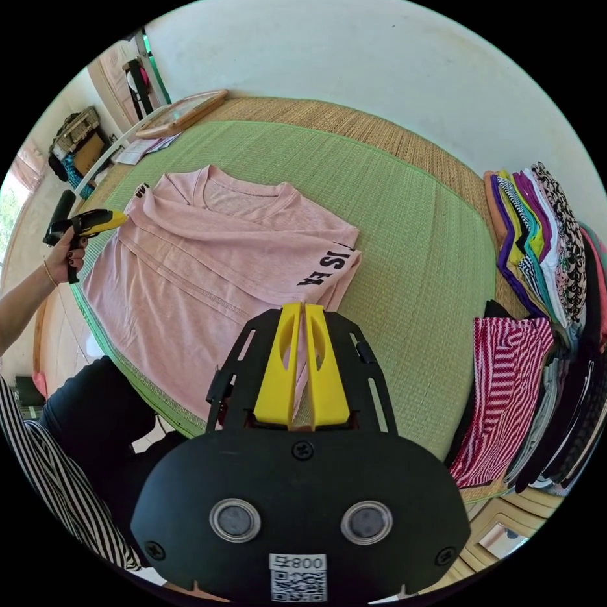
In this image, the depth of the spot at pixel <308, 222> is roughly 11.4 inches.
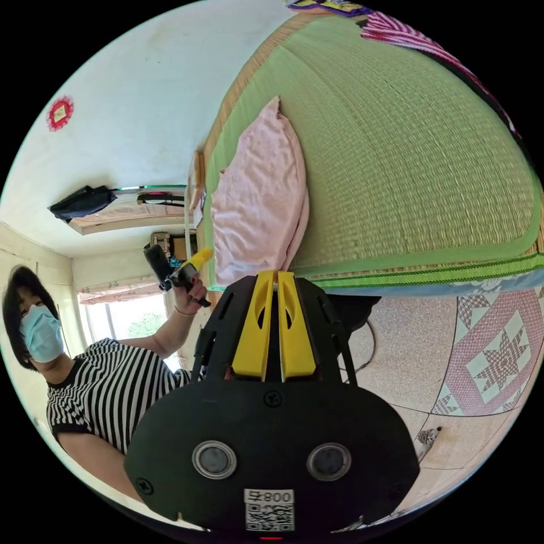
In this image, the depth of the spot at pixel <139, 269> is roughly 92.1 inches.
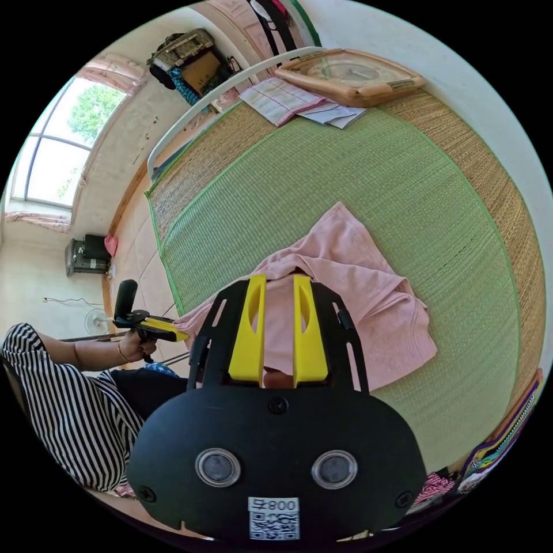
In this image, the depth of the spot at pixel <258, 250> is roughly 11.7 inches.
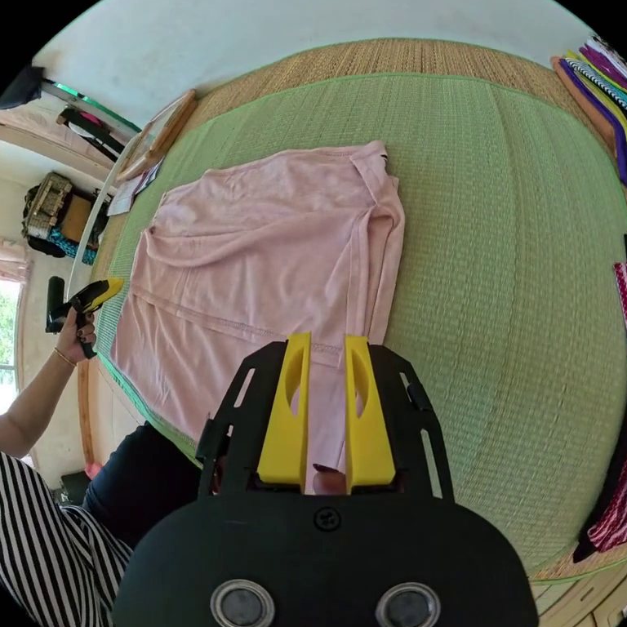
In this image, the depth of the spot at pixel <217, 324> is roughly 11.5 inches.
